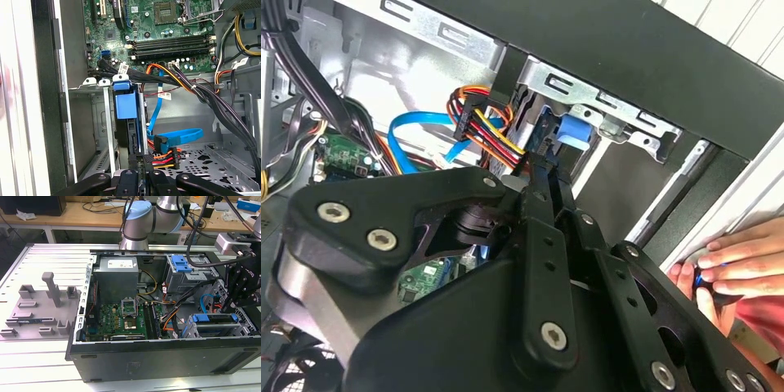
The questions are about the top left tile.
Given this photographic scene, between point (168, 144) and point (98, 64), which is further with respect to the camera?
point (98, 64)

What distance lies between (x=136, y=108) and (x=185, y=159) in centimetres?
16.2

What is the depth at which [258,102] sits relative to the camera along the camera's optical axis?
161 mm

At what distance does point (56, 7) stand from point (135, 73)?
130 millimetres

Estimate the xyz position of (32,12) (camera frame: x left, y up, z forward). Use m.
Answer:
(0.098, 0.089, 0.162)

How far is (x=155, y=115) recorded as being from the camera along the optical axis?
0.262 m

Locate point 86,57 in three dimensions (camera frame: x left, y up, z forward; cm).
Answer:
(8.2, 7.9, 30.5)

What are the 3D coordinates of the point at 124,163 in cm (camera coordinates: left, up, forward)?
(0.6, -7.1, 18.1)

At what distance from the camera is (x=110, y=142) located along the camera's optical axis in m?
0.180

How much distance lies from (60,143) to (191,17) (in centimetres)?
30.4

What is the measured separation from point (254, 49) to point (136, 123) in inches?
11.46

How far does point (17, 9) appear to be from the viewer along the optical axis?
347 millimetres

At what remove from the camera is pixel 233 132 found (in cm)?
20.1

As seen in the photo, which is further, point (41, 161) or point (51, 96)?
point (41, 161)

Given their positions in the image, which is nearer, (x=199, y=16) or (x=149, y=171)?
(x=149, y=171)

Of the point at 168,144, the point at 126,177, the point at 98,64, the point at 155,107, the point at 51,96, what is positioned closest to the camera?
the point at 126,177

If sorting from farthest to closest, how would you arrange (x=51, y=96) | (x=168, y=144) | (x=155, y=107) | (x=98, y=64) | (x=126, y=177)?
(x=155, y=107) → (x=98, y=64) → (x=168, y=144) → (x=51, y=96) → (x=126, y=177)

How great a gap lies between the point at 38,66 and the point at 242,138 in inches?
9.75

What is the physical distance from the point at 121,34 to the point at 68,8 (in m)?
0.107

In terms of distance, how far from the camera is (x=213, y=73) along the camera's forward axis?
31.1 cm

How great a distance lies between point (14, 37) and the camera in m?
0.349

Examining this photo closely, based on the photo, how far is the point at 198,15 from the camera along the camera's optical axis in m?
0.297

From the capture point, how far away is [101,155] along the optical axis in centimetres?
29.0
